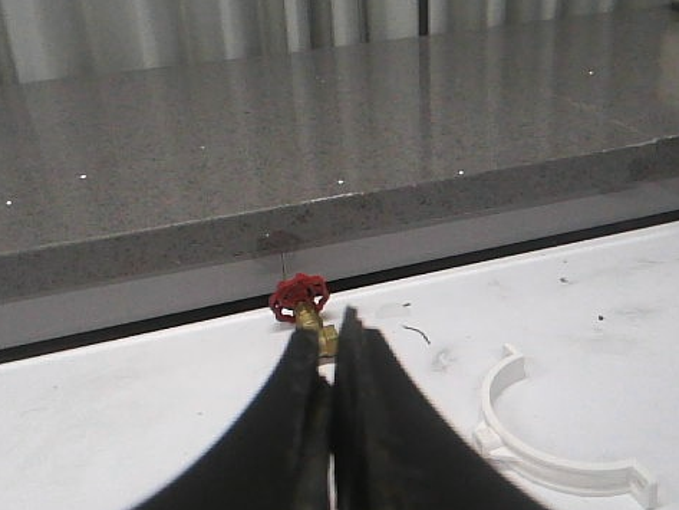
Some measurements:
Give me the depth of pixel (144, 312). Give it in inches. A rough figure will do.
Around 24 inches
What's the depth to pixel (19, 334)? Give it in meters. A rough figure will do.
Around 0.60 meters
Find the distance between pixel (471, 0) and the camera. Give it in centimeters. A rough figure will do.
Around 130 centimeters
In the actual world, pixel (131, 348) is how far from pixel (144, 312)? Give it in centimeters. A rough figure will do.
Around 3 centimeters
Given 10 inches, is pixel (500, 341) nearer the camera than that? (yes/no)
No
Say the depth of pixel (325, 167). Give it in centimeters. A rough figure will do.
Around 68 centimeters
